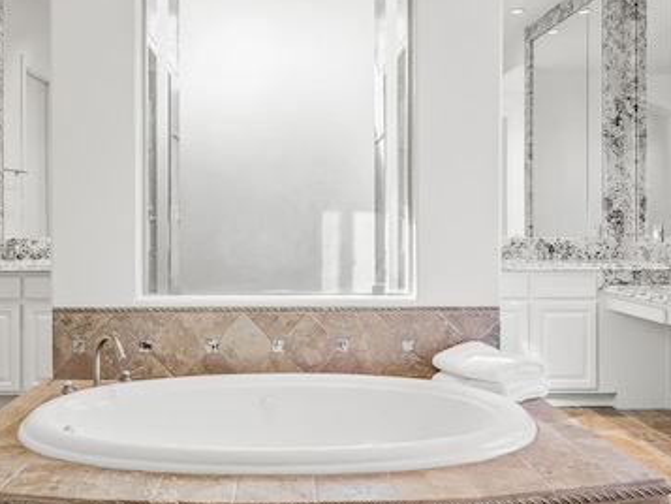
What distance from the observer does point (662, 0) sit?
15.8 ft

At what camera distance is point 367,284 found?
3.07 meters

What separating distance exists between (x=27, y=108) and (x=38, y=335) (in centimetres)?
140

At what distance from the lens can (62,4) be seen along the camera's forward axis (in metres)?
2.91

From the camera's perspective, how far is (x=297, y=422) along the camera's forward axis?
2701 mm

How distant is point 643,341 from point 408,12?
260cm

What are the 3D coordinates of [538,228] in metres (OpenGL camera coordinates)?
(1.24, 0.14, -5.24)

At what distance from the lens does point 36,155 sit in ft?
16.1

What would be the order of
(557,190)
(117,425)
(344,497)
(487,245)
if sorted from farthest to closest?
(557,190) → (487,245) → (117,425) → (344,497)

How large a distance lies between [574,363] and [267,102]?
102 inches

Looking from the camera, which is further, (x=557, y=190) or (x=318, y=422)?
(x=557, y=190)

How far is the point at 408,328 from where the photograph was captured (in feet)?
9.77

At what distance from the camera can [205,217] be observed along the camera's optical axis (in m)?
3.05

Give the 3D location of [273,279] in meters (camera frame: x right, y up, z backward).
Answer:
(-0.23, -0.10, -3.04)

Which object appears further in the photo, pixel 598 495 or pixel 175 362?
pixel 175 362

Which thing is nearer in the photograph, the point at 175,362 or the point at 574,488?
the point at 574,488

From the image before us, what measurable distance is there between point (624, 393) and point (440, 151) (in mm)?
2467

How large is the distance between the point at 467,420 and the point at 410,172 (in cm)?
100

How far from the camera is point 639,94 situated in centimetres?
508

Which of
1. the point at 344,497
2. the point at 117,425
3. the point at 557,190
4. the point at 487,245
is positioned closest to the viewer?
the point at 344,497

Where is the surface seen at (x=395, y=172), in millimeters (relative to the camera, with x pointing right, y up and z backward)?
(217, 290, -3102)

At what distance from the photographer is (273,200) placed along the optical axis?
308cm

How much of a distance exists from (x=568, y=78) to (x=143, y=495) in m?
4.34
